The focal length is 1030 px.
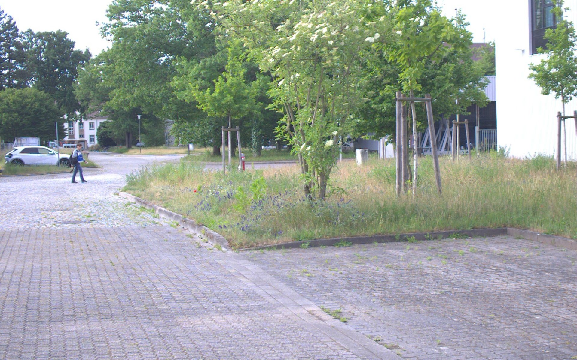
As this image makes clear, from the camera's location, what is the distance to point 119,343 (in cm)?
868

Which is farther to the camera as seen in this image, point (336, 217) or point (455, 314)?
point (336, 217)

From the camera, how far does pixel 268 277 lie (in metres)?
12.4

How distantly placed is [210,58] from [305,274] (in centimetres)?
6578

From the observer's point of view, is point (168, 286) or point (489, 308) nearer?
point (489, 308)

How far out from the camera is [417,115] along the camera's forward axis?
1781 centimetres

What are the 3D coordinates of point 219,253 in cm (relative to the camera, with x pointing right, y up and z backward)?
(-97, -110, -1493)

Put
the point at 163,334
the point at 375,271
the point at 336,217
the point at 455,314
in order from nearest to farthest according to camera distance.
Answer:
the point at 163,334
the point at 455,314
the point at 375,271
the point at 336,217

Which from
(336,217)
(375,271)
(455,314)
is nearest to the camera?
(455,314)

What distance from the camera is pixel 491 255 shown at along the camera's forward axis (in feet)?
44.5

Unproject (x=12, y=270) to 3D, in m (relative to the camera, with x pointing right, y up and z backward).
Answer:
(-3.55, -1.21, -13.30)

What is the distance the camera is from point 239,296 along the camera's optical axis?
35.8 feet

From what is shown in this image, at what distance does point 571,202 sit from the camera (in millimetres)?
15495

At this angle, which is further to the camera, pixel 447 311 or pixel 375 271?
pixel 375 271

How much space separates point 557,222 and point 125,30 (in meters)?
66.4

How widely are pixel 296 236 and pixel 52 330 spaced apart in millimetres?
6254

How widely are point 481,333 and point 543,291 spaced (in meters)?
2.31

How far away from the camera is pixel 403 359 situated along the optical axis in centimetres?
778

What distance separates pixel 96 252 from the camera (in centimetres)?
1518

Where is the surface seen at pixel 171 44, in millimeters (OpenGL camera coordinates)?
(-8754, 9958, -78128)

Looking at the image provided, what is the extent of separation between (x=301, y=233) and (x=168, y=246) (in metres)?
2.22

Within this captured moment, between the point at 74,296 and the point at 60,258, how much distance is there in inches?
144

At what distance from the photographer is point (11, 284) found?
11868 millimetres
